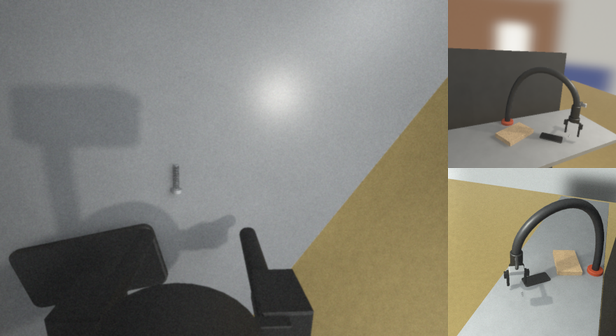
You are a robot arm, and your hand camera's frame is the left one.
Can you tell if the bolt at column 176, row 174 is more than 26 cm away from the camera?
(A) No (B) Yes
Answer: (A) No
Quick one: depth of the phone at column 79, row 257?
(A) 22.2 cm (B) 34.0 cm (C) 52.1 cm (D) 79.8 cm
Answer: (A) 22.2 cm
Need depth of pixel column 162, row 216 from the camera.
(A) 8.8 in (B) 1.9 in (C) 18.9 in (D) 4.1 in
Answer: (A) 8.8 in
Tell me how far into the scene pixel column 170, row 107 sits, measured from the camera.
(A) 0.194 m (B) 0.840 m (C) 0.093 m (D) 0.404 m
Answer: (A) 0.194 m
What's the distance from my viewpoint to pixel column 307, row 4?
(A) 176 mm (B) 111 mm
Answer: (A) 176 mm
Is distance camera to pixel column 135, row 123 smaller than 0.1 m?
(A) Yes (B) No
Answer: (B) No
